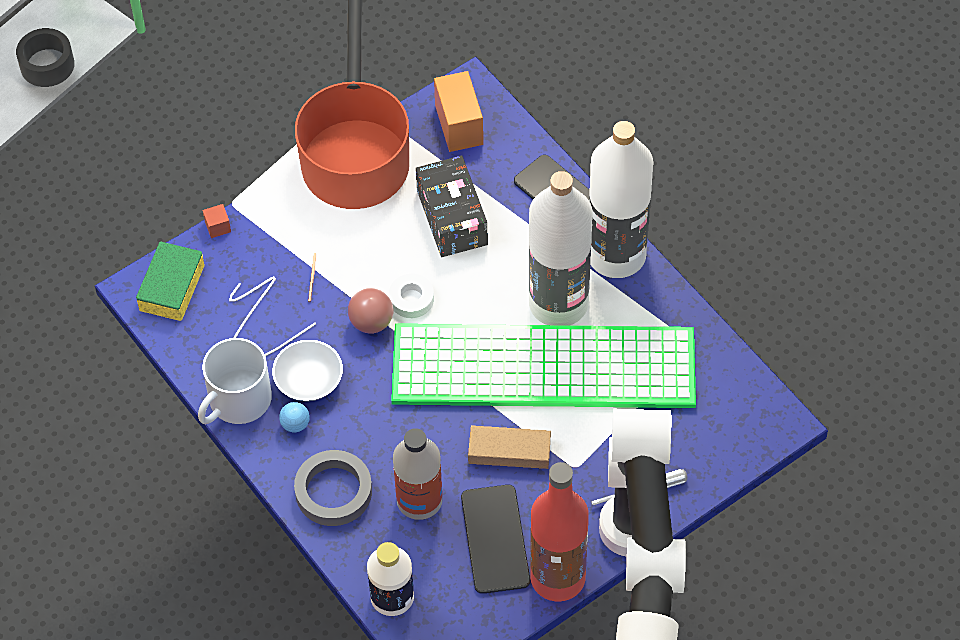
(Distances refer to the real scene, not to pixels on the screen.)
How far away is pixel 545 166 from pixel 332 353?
459mm

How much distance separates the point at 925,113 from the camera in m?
4.705

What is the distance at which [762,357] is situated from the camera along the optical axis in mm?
4433

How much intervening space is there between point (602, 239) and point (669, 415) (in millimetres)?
609

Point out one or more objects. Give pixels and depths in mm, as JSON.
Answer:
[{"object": "phone", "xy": [495, 539], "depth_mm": 3504}, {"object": "bottle", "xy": [559, 252], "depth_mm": 3523}]

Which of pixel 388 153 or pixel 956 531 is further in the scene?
pixel 956 531

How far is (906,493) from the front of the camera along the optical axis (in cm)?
428.8

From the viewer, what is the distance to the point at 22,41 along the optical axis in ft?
15.571

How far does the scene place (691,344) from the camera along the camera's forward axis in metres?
3.657

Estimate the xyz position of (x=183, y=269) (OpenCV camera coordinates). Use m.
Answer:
(-0.434, -0.074, 3.710)

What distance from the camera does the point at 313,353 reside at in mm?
3660

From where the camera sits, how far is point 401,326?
3.680 metres

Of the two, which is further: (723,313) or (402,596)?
(723,313)

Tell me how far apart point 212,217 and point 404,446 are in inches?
21.99

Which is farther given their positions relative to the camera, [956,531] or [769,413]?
[956,531]

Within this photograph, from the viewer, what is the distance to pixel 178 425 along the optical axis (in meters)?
4.377

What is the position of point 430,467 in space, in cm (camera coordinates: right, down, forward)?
(-6.7, 19.9, 342.6)

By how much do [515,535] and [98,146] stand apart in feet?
5.037
